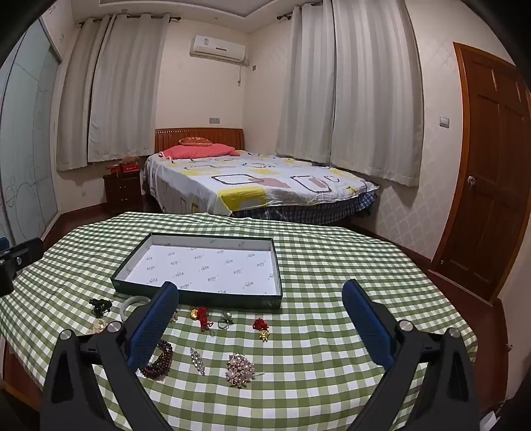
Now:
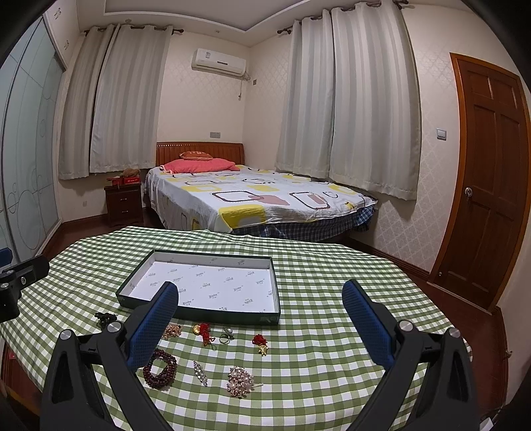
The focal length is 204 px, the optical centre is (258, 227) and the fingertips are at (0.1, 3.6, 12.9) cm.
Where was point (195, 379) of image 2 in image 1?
[192, 367]
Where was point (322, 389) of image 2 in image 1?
[327, 378]
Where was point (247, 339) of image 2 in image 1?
[247, 324]
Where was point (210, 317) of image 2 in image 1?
[209, 301]
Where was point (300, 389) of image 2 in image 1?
[303, 378]
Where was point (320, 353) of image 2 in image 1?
[324, 339]
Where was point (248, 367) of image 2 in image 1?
[248, 354]
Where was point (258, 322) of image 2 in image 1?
[258, 306]
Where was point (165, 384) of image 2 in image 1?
[160, 373]
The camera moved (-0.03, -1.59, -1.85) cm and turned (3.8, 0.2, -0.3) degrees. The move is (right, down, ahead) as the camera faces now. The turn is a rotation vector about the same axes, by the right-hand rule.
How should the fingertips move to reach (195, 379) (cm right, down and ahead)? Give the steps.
In image 1: (192, 367)
Lens distortion: too large to triangulate
Estimated depth ≈ 22.3 cm
Right of the camera ≈ -9.1 cm
Down from the camera ≈ 22.0 cm
Offset = (right, down, depth) - fingertips = (-9.1, 22.0, 22.3) - (0.1, 3.6, 12.9) = (-9.2, 18.4, 9.4) cm
Between the fingers? no
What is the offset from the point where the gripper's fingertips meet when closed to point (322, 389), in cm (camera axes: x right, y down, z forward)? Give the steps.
In image 1: (327, 378)
Lens distortion: too large to triangulate
Estimated depth ≈ 21.3 cm
Right of the camera ≈ 9.1 cm
Down from the camera ≈ 23.4 cm
Offset = (right, down, depth) - fingertips = (9.1, 23.4, 21.3) - (0.1, 3.6, 12.9) = (9.0, 19.8, 8.4) cm
Between the fingers? no
